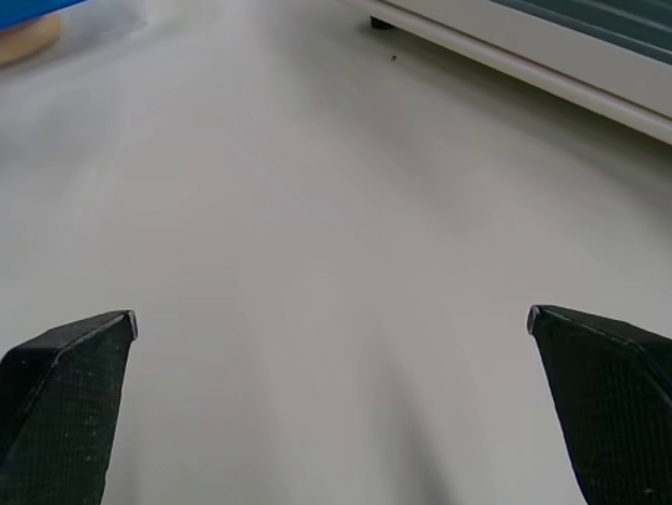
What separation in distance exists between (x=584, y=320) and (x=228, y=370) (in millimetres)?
110

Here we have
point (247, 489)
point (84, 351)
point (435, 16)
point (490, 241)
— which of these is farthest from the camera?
point (435, 16)

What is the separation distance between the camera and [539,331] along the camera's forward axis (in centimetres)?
10.1

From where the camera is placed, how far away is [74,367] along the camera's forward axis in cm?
7.5

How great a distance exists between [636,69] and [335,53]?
0.566ft

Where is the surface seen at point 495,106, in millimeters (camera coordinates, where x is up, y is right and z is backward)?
(68, 74, -277)

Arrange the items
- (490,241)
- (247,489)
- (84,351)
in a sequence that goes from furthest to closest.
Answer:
(490,241) > (247,489) > (84,351)

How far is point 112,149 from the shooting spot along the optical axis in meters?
0.275

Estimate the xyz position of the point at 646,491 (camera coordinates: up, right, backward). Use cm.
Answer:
(-2.9, 3.8, -7.0)

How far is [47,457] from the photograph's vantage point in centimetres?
6.6

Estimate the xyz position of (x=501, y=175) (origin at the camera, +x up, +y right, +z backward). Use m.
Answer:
(0.031, 0.065, -0.237)

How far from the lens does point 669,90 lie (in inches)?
8.03

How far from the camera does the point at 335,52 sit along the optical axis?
338 mm

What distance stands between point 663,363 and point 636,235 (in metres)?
0.147

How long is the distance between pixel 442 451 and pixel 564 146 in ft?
0.504

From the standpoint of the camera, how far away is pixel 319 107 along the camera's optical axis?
29.1 cm

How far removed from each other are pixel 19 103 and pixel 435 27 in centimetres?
22.8

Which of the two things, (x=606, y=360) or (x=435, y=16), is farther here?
(x=435, y=16)

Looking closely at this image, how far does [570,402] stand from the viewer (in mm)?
90

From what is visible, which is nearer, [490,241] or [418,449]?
[418,449]

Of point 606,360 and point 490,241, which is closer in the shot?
point 606,360

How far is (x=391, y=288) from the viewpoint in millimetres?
194
